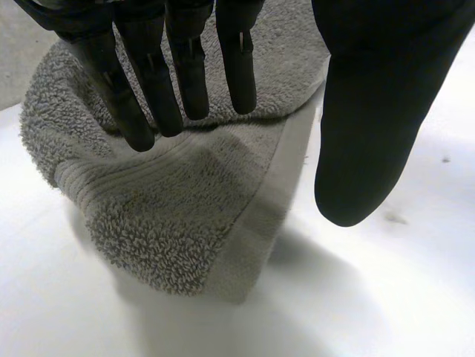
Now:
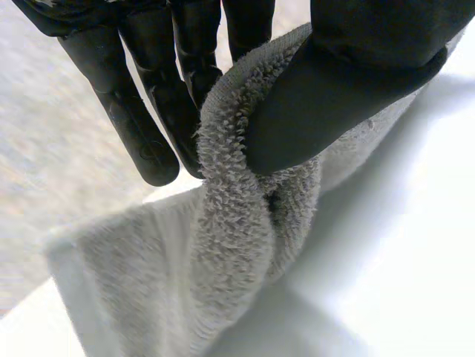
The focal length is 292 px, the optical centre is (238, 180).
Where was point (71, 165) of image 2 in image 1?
out of view
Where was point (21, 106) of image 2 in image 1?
out of view
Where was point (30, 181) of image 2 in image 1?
out of view
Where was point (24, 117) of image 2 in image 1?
out of view
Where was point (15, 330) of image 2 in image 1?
out of view
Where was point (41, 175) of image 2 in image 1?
out of view
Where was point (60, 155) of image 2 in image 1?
out of view
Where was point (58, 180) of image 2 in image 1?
out of view
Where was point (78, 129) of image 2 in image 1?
out of view
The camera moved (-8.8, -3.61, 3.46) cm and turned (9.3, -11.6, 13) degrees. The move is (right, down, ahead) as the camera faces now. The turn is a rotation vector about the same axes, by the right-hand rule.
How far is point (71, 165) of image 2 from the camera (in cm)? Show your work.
Same point in image 1: out of view, so can't triangulate
Estimated depth ≈ 56.3 cm
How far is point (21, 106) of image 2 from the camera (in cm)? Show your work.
Same point in image 1: out of view, so can't triangulate
Estimated depth ≈ 51.4 cm
